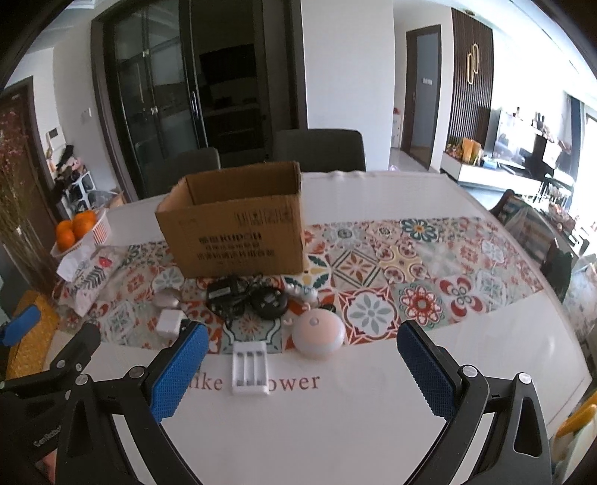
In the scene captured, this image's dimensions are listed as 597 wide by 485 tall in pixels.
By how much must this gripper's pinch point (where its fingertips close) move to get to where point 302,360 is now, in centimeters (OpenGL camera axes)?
(0.0, -10.1, -15.7)

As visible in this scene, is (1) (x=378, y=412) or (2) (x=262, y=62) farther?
(2) (x=262, y=62)

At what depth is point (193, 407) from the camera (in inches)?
9.13

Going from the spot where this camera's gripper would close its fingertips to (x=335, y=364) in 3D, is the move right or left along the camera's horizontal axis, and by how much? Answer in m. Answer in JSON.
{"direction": "right", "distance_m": 0.043}

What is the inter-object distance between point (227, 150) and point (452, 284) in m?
3.511

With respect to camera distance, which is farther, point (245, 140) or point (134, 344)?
point (245, 140)

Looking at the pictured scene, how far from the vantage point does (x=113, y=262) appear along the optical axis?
1.359ft

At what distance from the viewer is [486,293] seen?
0.333 m

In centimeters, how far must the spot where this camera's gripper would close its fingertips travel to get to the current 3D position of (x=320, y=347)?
16.8

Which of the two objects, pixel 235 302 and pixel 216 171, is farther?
pixel 216 171

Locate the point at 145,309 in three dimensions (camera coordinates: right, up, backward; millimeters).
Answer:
(-294, -98, -352)

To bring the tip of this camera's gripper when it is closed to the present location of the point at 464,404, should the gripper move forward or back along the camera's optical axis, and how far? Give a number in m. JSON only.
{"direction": "back", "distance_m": 0.081}

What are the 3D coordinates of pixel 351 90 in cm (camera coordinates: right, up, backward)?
(31.9, 106.4, -116.5)

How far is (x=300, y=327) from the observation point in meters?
0.292

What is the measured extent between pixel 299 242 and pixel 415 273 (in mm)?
221

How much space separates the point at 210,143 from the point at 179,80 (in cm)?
204.3

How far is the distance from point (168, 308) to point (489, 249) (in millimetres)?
688

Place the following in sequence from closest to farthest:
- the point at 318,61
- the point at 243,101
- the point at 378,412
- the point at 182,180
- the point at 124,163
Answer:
the point at 378,412
the point at 182,180
the point at 318,61
the point at 124,163
the point at 243,101

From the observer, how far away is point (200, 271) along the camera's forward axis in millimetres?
381

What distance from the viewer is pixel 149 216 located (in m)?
0.611

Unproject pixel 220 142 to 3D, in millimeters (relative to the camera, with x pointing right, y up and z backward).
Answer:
(-1220, 1718, -2990)

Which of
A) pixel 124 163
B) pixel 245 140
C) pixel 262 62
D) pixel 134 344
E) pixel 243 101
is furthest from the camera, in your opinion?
pixel 245 140

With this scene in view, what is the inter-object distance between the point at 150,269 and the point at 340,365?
42.9 centimetres

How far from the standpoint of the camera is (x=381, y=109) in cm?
125.3

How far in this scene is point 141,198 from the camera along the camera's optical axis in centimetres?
162.0

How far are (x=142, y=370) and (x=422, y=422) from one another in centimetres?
30.4

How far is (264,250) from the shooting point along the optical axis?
0.354 metres
